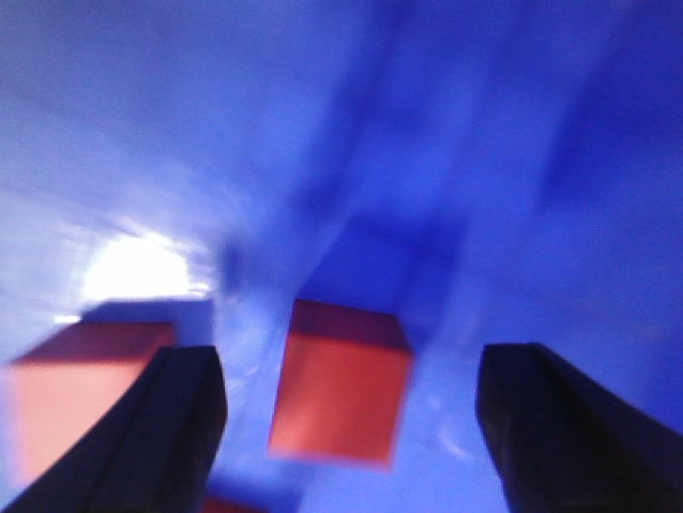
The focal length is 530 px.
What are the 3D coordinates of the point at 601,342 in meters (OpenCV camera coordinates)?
(0.095, 0.031, 0.197)

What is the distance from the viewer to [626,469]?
7.1cm

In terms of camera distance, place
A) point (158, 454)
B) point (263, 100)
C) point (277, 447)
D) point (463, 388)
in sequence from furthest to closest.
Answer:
point (463, 388) → point (263, 100) → point (277, 447) → point (158, 454)

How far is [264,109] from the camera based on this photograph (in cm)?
17.8

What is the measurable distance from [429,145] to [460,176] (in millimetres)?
15

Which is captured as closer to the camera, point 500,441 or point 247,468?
point 500,441

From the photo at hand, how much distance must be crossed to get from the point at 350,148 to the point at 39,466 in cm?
13.4

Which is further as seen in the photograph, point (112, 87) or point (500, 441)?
point (112, 87)

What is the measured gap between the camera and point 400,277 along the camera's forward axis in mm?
190

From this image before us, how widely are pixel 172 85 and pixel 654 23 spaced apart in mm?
163

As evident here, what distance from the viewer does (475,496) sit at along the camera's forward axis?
20.6 cm

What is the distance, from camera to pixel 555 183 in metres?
0.187

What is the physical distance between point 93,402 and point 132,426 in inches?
2.99

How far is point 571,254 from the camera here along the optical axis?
0.191 metres

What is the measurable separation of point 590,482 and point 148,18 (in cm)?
17.3

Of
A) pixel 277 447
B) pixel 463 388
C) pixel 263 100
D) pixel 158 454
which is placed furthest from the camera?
pixel 463 388

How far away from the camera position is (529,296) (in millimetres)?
193

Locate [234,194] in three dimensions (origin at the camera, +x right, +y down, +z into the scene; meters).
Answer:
(-0.037, -0.022, 0.183)

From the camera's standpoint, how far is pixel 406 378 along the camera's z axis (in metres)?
0.161

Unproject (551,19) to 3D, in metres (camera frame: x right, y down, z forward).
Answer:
(0.070, -0.079, 0.175)

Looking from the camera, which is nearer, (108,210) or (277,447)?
(277,447)

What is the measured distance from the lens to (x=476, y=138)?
18.3cm

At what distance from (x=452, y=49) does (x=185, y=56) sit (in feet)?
0.289
